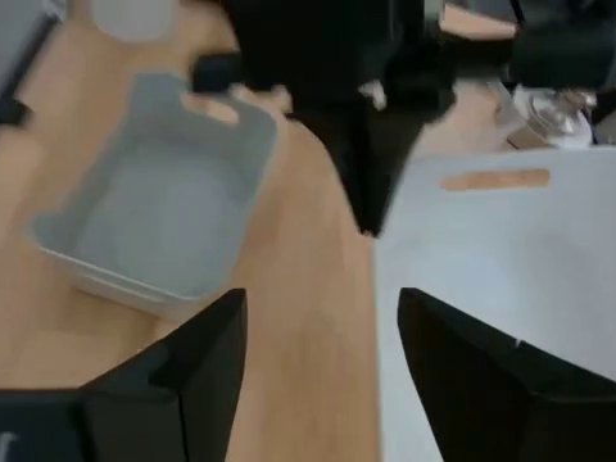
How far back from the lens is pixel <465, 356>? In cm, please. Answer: 7.6 centimetres
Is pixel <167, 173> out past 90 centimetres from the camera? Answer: No
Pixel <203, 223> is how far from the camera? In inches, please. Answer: 15.3 inches
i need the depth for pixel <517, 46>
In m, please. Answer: 0.152 metres
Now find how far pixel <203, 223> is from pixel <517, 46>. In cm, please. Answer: 29.8 centimetres
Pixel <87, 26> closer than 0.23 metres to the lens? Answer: No
